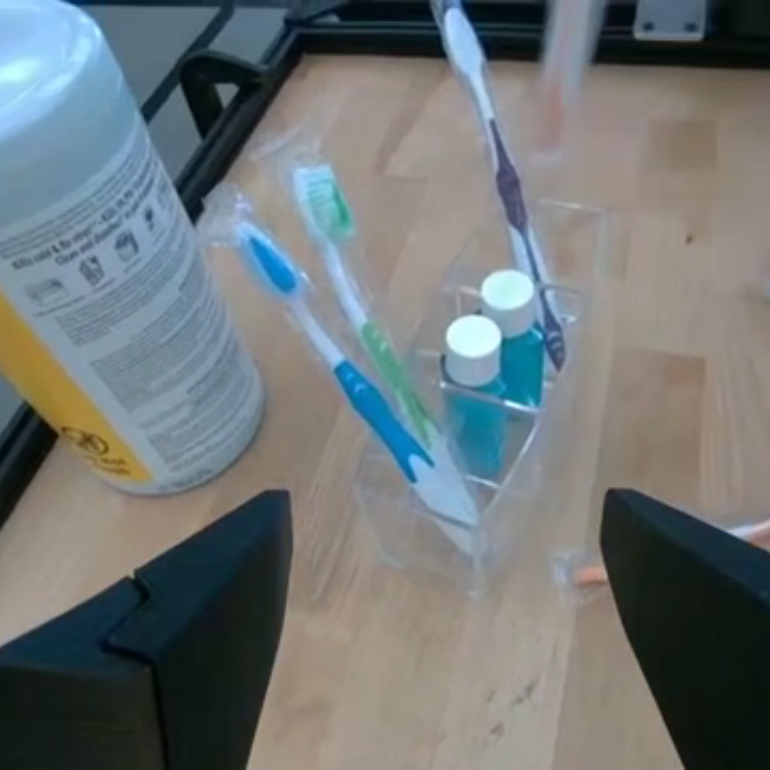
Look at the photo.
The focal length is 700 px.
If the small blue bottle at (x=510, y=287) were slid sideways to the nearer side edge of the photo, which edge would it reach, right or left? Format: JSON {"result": "right"}
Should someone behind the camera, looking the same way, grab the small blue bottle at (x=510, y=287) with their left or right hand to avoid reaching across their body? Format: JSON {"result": "right"}
